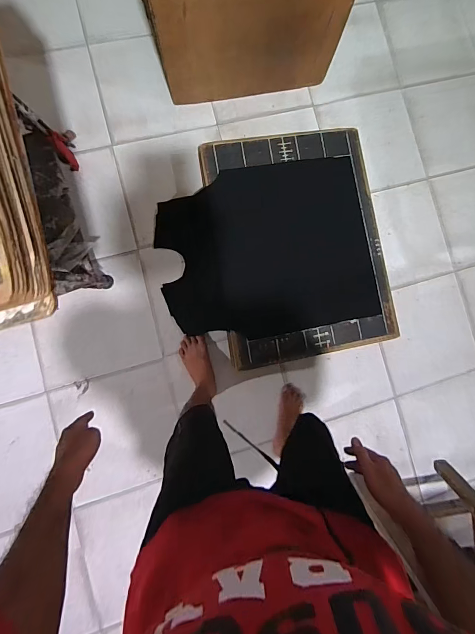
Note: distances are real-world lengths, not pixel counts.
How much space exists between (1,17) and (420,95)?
1.626 metres

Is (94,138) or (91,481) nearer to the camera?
(94,138)

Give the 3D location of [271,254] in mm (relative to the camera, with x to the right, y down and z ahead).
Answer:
(130, -244, 1238)

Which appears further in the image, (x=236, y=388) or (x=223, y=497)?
(x=236, y=388)

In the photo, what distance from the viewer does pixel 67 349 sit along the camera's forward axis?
4.197 ft

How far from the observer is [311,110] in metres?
1.238

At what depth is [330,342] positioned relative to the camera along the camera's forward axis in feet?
4.052

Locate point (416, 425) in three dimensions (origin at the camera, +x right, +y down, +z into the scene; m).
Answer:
(0.706, 0.402, 1.402)

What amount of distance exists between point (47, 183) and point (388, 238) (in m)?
1.223

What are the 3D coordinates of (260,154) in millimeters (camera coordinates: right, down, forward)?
(83, -592, 1148)

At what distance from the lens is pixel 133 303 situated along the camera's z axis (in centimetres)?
129.3

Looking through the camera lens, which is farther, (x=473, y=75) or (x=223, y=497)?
(x=473, y=75)

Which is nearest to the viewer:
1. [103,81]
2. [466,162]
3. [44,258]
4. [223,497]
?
[44,258]

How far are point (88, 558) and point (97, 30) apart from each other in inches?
73.22

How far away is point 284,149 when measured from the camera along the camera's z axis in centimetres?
115.4

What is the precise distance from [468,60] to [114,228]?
5.341 ft

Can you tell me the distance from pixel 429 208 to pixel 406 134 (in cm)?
33.1

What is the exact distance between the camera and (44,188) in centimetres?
102.4

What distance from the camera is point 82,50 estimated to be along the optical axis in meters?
1.152

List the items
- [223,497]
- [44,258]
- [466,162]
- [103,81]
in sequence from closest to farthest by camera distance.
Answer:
1. [44,258]
2. [223,497]
3. [103,81]
4. [466,162]

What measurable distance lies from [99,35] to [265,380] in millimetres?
1434

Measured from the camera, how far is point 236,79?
1113mm

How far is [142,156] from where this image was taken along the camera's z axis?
1234mm
